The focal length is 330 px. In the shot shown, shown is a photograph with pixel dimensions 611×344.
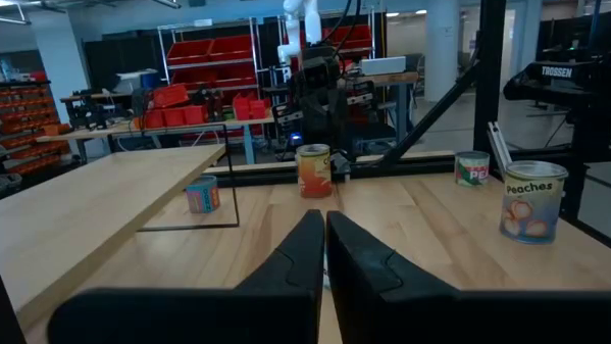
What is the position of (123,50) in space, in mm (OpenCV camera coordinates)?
(-2581, -1723, 4607)

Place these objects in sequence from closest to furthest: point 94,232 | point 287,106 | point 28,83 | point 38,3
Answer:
point 94,232
point 287,106
point 28,83
point 38,3

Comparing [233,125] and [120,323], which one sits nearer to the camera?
[120,323]

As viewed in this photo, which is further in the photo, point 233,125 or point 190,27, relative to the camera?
point 190,27

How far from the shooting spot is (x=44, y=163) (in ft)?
12.771

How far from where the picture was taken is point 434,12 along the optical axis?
15.285ft

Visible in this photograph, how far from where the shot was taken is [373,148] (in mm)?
2728

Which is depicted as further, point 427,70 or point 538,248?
point 427,70

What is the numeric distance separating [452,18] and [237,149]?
3.577 metres

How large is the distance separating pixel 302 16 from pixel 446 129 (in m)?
1.837

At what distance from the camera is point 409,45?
472.1cm

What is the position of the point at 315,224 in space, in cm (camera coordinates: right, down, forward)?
(0.3, 1.5, 9.3)

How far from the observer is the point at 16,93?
12.326ft

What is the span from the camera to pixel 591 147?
0.762 meters

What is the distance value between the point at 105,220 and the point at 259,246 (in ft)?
0.874

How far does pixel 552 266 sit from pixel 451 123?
3.209 metres

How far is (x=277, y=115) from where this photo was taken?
23.04 inches

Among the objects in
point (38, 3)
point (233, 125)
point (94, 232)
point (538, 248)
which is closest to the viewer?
point (94, 232)

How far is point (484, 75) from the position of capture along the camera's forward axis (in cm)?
69.6

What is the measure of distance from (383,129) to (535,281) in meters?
2.583

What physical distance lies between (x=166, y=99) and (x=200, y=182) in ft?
6.660

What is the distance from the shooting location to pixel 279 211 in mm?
631

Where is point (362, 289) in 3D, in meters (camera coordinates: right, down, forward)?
(0.012, 0.025, 0.069)
